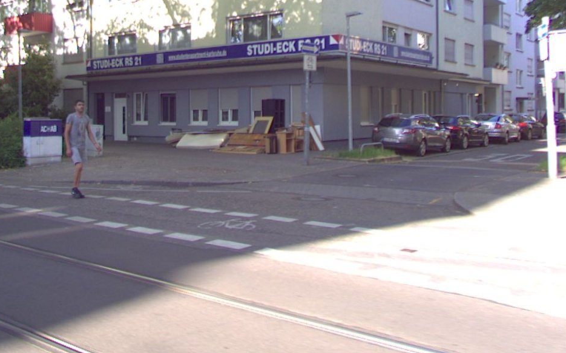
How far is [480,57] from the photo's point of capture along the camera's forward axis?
40550mm

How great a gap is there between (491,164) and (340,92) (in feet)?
23.4

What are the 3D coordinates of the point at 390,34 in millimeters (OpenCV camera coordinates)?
(5173, -6712, 29687)

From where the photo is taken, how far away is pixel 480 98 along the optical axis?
4094 cm

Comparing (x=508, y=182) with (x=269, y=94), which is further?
(x=269, y=94)

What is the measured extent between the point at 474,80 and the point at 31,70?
84.1 feet

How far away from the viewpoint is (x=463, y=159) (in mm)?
21284

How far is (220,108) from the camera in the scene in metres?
26.4

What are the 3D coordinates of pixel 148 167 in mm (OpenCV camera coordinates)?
(-3849, -221, 16954)

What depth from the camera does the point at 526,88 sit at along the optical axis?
50530mm

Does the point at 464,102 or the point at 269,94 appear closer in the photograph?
the point at 269,94

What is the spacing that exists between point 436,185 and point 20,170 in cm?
1111

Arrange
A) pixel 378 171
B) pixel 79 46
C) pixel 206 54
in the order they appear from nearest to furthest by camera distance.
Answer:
pixel 378 171, pixel 206 54, pixel 79 46

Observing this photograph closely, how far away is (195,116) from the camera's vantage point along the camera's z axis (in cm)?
2774

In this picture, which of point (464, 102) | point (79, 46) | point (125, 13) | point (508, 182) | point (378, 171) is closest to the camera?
point (508, 182)

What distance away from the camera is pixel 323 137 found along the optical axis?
928 inches

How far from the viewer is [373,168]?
57.1 ft

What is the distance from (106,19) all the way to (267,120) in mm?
12134

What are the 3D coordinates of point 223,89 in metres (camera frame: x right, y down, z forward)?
(-2.59, -3.67, 26.12)

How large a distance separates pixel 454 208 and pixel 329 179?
440 centimetres

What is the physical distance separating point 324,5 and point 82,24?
14.8 meters

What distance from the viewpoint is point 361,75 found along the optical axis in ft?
84.6

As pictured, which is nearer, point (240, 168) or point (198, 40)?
point (240, 168)
